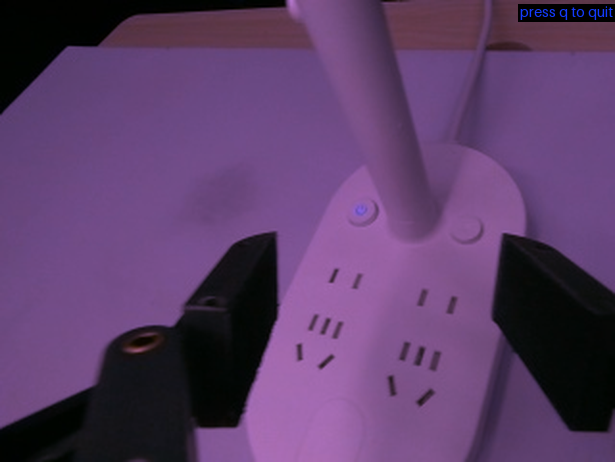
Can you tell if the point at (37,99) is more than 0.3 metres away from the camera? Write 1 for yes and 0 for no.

1

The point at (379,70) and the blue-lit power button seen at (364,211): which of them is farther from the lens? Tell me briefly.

The blue-lit power button seen at (364,211), by depth.

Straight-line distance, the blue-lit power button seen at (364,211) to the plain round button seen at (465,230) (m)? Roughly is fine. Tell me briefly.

0.05 metres or so.

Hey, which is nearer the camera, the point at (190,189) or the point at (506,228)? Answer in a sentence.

That would be the point at (506,228).

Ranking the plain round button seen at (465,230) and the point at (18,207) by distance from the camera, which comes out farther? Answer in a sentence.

That's the point at (18,207).

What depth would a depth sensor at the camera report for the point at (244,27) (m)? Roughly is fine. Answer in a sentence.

I'd say 0.44 metres.

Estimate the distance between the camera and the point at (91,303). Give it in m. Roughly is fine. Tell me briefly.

About 0.30 metres from the camera.

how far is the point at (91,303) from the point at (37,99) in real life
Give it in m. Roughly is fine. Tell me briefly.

Estimated: 0.35 metres.

